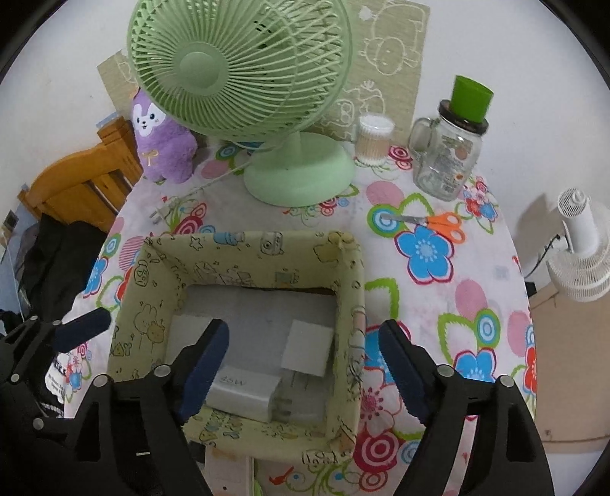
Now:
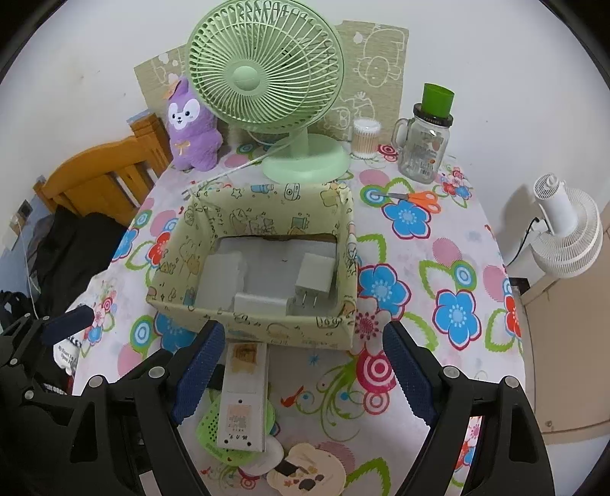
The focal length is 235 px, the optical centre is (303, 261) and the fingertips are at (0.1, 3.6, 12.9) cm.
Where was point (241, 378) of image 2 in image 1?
[223, 463]
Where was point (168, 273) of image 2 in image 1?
[124, 355]
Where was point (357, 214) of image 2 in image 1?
[364, 251]
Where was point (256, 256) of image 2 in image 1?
[233, 313]
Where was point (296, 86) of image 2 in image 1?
[276, 79]
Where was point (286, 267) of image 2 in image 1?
[271, 330]
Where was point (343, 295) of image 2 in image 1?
[340, 420]
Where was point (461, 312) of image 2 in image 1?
[479, 376]
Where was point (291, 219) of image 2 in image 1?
[274, 274]
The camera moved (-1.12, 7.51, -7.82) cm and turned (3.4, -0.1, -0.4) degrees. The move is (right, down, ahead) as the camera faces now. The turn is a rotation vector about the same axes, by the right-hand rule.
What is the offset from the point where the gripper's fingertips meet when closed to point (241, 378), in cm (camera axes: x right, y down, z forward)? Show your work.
Match in image 1: (223, 463)
Lens distortion: too large to triangulate
Estimated depth ≈ 21.3 cm
Right of the camera ≈ -6.3 cm
Down from the camera ≈ 12.0 cm
Offset = (right, down, depth) − fingertips = (-6.3, 12.0, 21.3) − (0.1, 3.6, 12.9) = (-6.4, 8.4, 8.4) cm
If I closed now, would that point be between the fingertips? no
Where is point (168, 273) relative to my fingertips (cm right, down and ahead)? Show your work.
Match in image 1: (124, 355)
Lens distortion: too large to triangulate
Estimated depth ≈ 21.9 cm
Right of the camera ≈ -14.3 cm
Down from the camera ≈ 1.3 cm
Offset = (right, down, depth) − fingertips = (-14.3, 1.3, 21.9) − (0.1, 3.6, 12.9) = (-14.4, -2.3, 9.0) cm
If I closed now, would that point be between the fingertips? no
